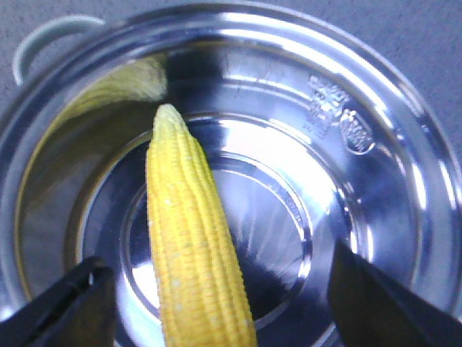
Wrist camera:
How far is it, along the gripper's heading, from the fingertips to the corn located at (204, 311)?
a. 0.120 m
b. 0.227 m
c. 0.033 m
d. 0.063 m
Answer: d
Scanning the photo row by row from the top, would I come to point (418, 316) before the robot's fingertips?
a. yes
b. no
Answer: b
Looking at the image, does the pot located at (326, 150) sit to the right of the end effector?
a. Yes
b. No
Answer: a
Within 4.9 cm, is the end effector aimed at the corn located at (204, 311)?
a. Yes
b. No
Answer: b
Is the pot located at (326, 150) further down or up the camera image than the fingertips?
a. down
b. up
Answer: b
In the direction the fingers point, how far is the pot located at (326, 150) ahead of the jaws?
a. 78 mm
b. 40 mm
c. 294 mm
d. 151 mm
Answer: d
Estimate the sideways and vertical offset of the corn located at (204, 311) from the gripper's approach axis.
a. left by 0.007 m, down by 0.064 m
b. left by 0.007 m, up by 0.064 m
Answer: a
